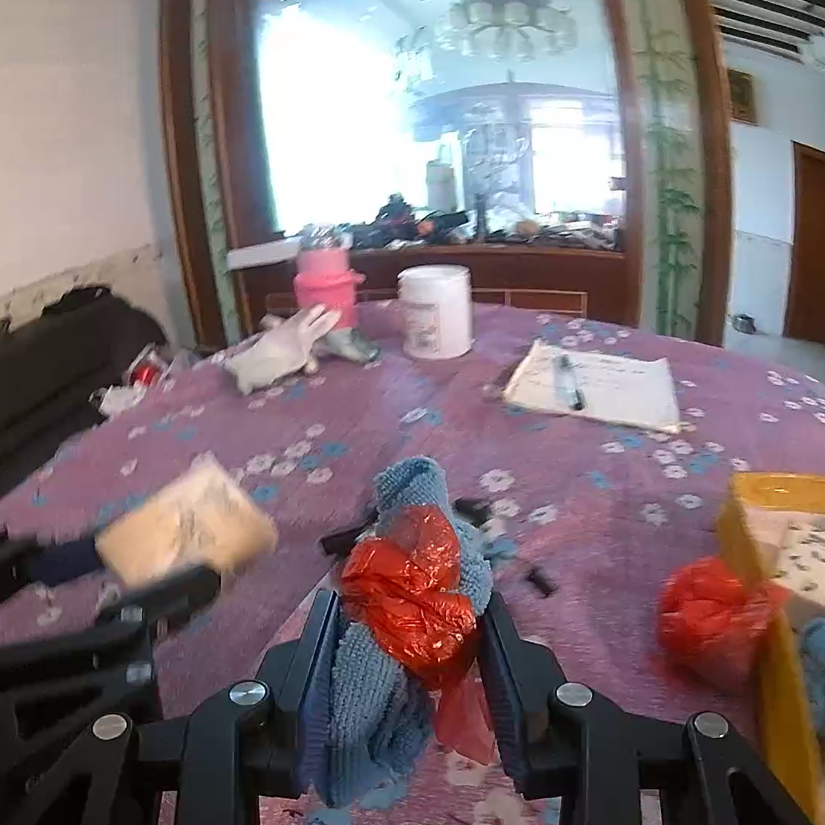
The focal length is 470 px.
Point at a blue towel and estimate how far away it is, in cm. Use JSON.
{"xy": [367, 688], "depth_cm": 9.5}
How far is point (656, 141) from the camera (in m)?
0.881
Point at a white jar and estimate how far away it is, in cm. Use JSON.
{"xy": [435, 311], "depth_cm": 52.9}
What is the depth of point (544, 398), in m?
0.437
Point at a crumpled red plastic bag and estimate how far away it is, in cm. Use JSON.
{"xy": [412, 597], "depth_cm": 10.6}
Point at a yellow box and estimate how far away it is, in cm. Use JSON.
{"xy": [763, 559], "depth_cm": 17.7}
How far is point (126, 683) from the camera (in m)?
0.095
